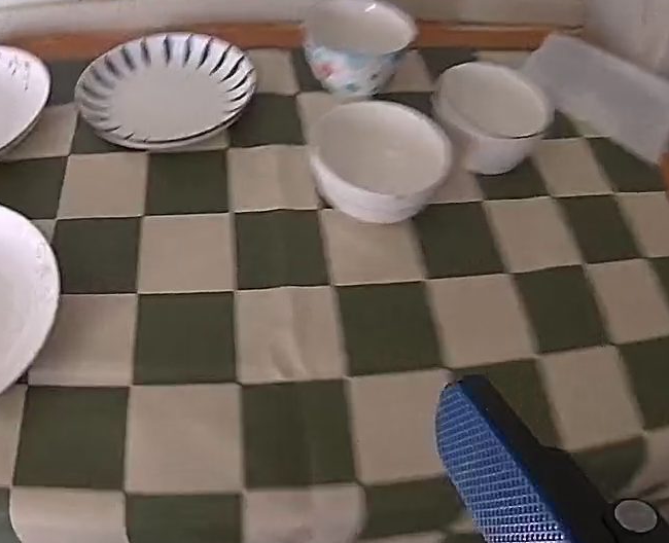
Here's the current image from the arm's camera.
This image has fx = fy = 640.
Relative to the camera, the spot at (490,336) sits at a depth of 50.7 centimeters.
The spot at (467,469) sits 11.0 centimeters from the camera.
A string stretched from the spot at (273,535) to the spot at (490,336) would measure 22.7 centimeters.
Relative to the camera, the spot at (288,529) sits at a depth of 41.2 centimeters.
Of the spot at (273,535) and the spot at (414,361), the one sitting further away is the spot at (414,361).
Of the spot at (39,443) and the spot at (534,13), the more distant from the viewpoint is the spot at (534,13).
